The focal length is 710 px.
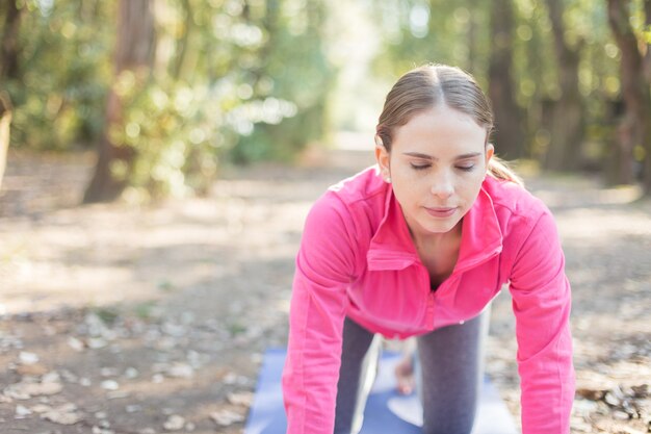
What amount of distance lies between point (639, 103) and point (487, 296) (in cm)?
624

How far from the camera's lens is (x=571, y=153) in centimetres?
1307

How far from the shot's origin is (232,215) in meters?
8.45

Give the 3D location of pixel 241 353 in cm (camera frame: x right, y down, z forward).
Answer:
(-45, 74, 385)

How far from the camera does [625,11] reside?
5.73 metres

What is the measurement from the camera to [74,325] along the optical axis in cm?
397

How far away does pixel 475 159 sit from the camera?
1.87 metres

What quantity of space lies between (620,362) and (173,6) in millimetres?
9360

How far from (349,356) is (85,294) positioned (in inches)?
103

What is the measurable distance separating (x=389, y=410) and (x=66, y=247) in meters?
3.95

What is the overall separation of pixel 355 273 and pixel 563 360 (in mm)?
650

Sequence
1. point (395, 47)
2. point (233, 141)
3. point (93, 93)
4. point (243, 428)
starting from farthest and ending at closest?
point (395, 47) > point (93, 93) > point (233, 141) > point (243, 428)

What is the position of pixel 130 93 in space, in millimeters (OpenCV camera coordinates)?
(-2166, -1375, 7863)

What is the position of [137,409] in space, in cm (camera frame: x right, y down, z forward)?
(-80, 82, 300)

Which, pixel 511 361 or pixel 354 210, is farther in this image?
pixel 511 361

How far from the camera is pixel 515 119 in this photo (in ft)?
50.6

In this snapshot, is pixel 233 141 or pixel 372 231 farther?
pixel 233 141

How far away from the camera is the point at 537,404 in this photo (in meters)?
1.98

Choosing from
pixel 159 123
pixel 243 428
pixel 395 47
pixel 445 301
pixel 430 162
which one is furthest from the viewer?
pixel 395 47

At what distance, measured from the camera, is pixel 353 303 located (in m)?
2.41

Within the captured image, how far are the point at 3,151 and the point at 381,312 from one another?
140 inches

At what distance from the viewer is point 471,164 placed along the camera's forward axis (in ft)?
6.16
